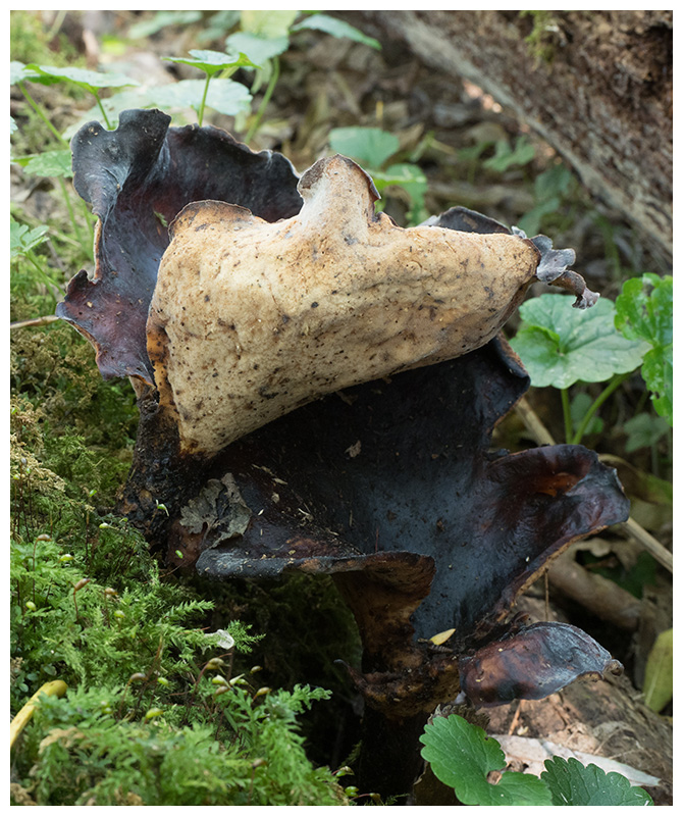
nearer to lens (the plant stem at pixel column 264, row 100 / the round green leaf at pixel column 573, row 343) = the round green leaf
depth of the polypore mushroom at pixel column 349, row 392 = 0.28m
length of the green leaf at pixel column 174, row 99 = 0.06m
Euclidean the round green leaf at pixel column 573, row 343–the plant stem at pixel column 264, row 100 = 0.16m
